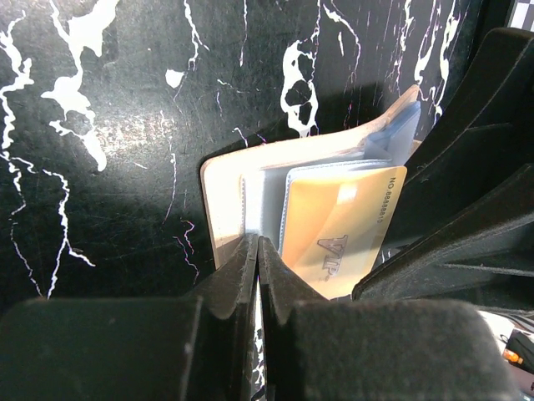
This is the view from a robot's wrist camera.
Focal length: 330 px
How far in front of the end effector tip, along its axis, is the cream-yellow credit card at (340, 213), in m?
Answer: 0.009
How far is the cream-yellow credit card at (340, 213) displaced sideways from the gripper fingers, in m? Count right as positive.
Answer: 0.037
